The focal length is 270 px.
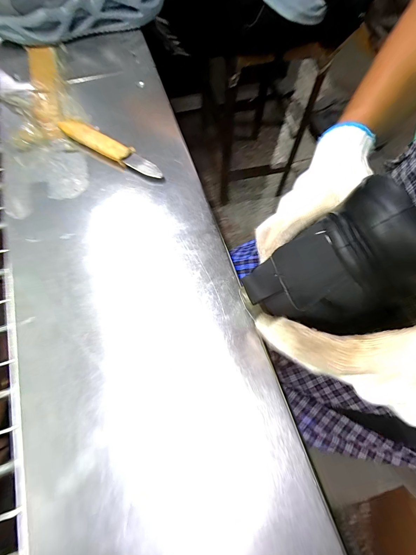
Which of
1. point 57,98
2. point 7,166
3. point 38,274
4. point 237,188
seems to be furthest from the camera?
point 237,188

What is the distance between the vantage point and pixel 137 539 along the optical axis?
209 mm

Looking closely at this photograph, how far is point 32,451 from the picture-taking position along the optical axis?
22.7 centimetres

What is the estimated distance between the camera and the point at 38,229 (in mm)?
311

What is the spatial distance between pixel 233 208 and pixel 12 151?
35.73 inches

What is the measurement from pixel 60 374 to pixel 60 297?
7.8 centimetres

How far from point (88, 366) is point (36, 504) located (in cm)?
10.8

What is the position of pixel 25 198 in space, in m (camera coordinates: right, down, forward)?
(-0.223, -0.097, 0.325)

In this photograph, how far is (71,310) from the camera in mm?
276

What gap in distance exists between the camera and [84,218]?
1.037ft

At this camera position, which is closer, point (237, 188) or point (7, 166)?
point (7, 166)

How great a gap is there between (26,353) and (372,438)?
1.296 ft

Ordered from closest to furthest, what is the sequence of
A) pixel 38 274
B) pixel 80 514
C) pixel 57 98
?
pixel 80 514
pixel 38 274
pixel 57 98

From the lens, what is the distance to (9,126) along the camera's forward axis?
37.4 centimetres

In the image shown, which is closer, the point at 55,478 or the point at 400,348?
the point at 400,348

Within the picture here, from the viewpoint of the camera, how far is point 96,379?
0.253 meters

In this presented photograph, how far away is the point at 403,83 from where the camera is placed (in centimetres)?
30.5

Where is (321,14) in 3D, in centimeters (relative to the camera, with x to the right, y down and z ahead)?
(23.6, -54.6, 55.3)

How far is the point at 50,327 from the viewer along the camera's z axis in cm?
26.9

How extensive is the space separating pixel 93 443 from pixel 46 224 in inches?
9.48

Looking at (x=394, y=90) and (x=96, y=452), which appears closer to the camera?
(x=96, y=452)

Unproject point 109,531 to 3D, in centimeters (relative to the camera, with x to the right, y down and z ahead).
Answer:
(-7.8, 20.1, 21.0)

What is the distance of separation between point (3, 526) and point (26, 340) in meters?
0.477
